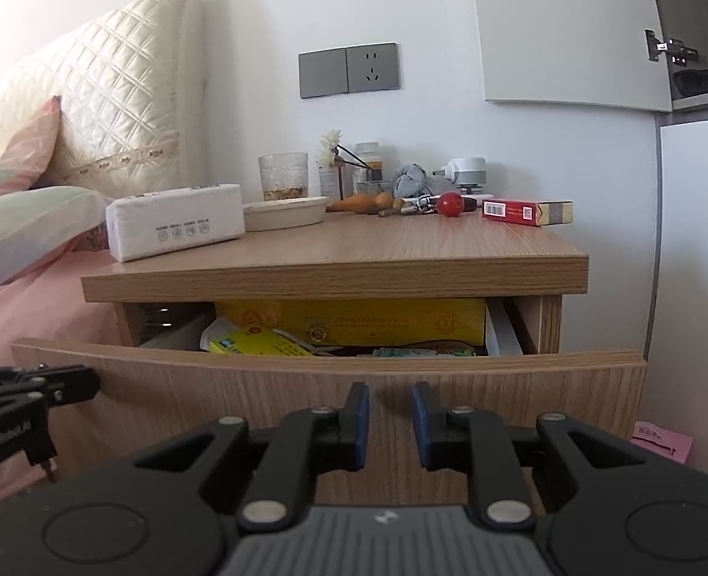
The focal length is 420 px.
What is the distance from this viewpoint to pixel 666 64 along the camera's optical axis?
0.50 m

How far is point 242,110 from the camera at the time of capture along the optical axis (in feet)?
2.32

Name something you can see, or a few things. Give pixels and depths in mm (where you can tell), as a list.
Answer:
- glass cup (283, 176)
- red cigarette pack (522, 210): 370 mm
- red ball (450, 204): 468 mm
- shallow dish (284, 210): 475 mm
- bed (0, 310)
- smaller yellow-green packet (263, 344): 353 mm

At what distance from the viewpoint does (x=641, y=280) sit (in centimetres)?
65.1

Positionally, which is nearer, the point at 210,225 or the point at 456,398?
the point at 456,398

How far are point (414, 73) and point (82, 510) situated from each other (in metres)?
0.72

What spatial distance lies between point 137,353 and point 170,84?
60.7 centimetres

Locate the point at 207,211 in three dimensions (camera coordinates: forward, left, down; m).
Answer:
(0.398, 0.148, -0.077)

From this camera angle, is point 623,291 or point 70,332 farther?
point 623,291

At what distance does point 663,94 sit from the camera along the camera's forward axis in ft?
1.72

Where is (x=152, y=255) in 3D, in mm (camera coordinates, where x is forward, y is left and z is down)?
(369, 194, -31)

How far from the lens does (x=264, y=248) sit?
1.139 feet

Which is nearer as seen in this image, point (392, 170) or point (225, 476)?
point (225, 476)

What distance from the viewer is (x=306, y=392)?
0.516 feet

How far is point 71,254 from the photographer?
48.7 centimetres

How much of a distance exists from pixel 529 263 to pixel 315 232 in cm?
24.5

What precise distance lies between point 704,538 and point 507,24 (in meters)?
0.74

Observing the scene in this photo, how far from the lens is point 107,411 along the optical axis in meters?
0.20
